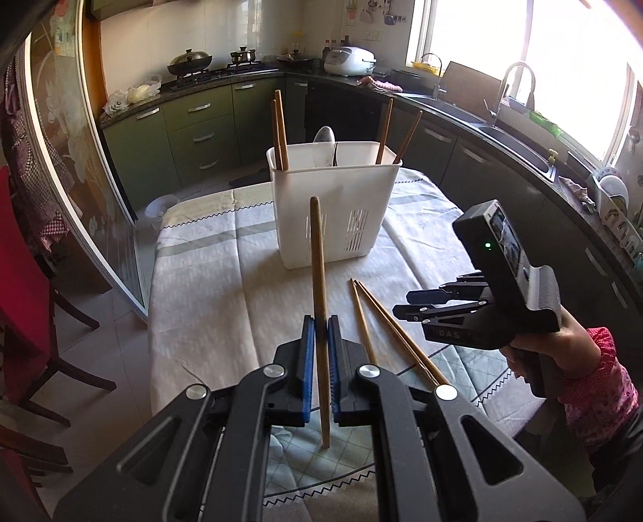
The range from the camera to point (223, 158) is 159.2 cm.
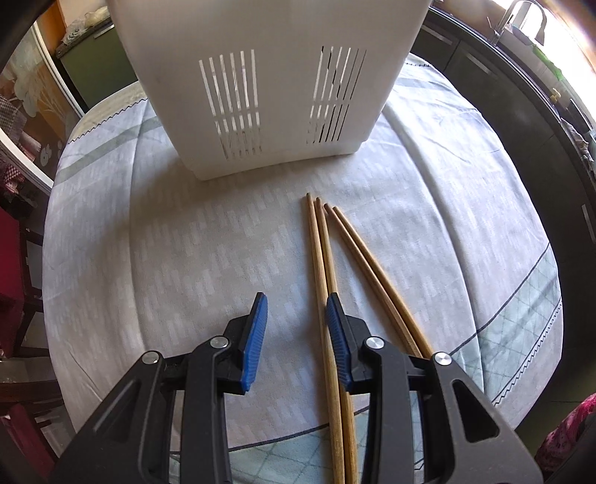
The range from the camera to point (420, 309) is 13.8 cm.
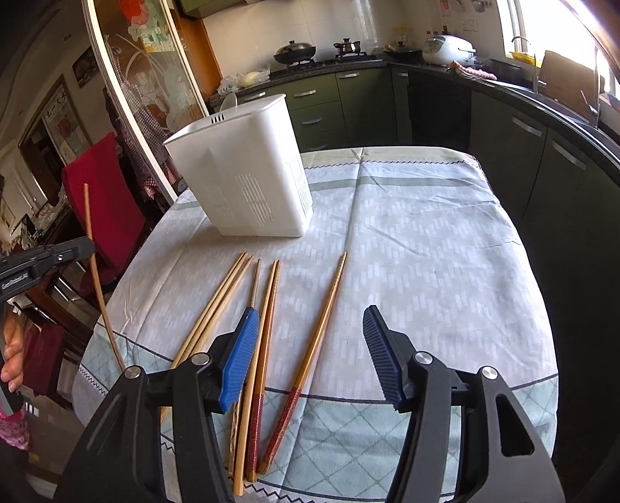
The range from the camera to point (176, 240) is 36.1 cm.
